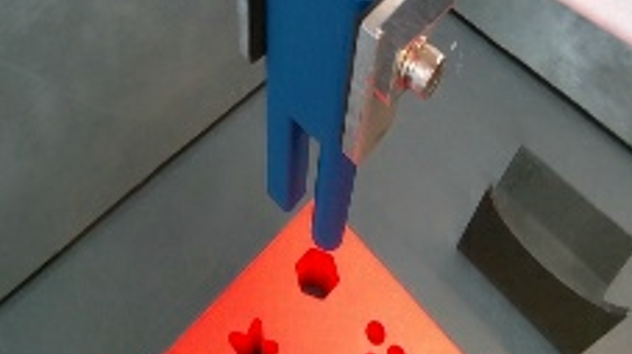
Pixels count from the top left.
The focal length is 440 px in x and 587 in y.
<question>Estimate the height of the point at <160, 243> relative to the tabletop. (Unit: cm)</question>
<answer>~0.0 cm.</answer>
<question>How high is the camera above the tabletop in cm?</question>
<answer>~36.9 cm.</answer>
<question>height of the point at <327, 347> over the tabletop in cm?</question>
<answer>~5.0 cm.</answer>
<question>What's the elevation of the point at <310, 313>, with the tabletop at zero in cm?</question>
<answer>~5.0 cm.</answer>
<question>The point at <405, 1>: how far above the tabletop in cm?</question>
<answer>~30.3 cm.</answer>
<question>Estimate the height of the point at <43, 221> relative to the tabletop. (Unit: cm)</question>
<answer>~2.5 cm.</answer>
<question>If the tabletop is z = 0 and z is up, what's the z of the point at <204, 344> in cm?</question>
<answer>~5.0 cm.</answer>
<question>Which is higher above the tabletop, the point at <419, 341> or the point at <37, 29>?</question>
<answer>The point at <37, 29>.</answer>
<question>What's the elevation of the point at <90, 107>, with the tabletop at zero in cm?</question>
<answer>~6.1 cm.</answer>
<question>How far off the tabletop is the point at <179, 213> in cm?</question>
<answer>~0.0 cm.</answer>
